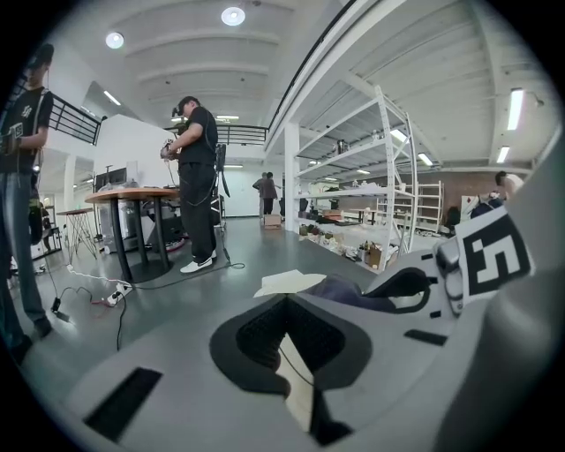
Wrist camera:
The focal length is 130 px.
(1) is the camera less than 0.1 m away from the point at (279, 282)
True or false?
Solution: false
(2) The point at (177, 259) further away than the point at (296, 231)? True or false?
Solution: false
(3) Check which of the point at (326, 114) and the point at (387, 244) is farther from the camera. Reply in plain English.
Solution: The point at (326, 114) lies farther out.
